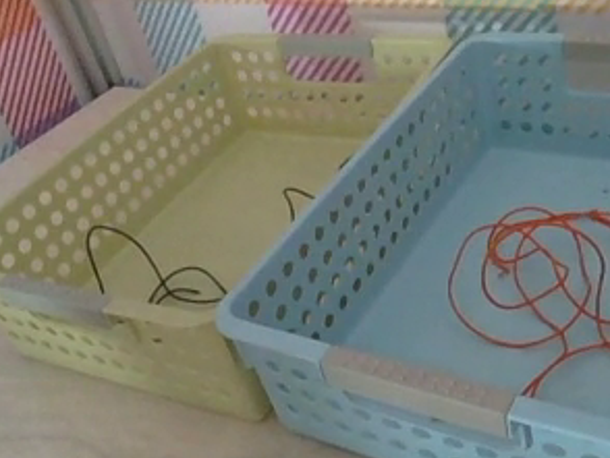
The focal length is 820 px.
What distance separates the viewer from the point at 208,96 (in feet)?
2.107

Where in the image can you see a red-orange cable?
(573, 287)

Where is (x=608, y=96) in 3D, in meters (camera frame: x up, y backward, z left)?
(0.082, -0.497, -0.188)

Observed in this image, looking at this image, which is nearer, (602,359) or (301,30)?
(602,359)

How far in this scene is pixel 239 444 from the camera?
0.410 m

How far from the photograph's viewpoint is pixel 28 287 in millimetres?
423

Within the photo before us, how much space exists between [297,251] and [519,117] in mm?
218

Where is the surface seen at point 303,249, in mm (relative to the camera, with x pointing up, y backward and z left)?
(-11, -409, 0)

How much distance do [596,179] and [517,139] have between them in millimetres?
66

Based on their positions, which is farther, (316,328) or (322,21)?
(322,21)

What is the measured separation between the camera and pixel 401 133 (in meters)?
0.471

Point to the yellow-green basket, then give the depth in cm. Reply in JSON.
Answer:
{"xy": [117, 328], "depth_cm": 41.5}

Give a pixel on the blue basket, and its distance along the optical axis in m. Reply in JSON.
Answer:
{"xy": [532, 442], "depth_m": 0.295}

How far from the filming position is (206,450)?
412 mm

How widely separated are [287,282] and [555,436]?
158 millimetres

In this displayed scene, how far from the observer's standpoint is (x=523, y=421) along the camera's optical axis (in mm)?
273

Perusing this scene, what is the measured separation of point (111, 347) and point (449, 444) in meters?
0.196

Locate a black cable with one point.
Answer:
(162,295)

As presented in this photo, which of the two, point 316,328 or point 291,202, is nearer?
point 316,328

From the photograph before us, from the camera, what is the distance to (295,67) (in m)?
0.621

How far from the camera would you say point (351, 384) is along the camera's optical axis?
0.317 metres
